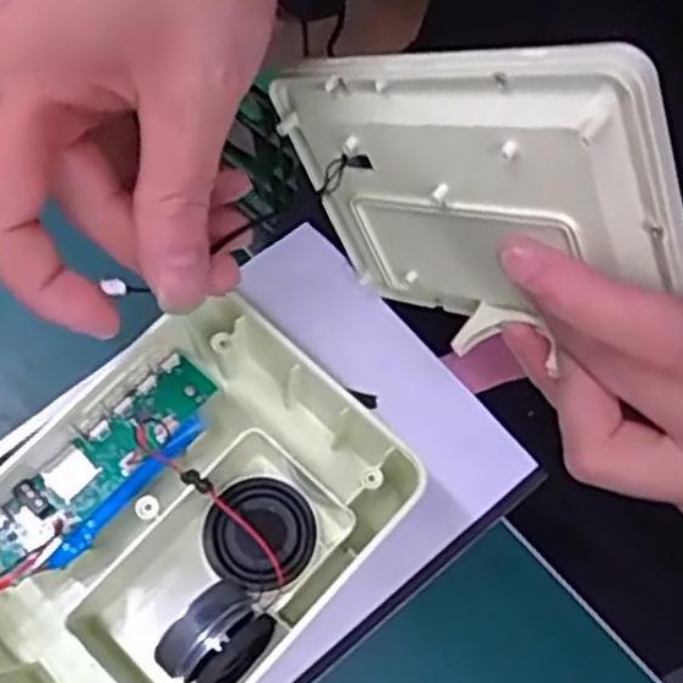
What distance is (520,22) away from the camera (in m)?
0.45

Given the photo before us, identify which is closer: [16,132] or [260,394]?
[16,132]

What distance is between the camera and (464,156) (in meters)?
0.26

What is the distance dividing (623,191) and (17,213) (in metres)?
0.16

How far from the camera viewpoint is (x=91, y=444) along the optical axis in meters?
0.30

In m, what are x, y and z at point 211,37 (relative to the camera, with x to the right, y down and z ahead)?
(-0.034, -0.079, 0.231)

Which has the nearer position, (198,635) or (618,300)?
(618,300)

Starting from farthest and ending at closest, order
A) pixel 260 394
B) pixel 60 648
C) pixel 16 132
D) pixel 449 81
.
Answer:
1. pixel 260 394
2. pixel 60 648
3. pixel 449 81
4. pixel 16 132

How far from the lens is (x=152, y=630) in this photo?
30.7 cm

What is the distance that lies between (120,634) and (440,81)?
0.688 ft

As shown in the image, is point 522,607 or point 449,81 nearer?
point 449,81

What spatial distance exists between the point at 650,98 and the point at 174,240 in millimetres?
130

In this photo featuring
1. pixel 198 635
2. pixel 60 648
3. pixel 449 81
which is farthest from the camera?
pixel 60 648

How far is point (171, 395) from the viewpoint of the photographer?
1.018ft

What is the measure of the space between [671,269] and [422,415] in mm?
127

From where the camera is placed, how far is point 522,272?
23.6 cm

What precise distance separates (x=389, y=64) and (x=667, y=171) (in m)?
0.09

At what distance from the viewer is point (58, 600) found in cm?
31.0

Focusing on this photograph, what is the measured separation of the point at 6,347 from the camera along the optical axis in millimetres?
344

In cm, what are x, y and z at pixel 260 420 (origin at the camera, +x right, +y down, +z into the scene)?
(-3.1, 3.0, 33.9)

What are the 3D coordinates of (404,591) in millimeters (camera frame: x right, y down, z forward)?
(22, 89, 316)

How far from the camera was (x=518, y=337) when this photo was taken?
0.30 m
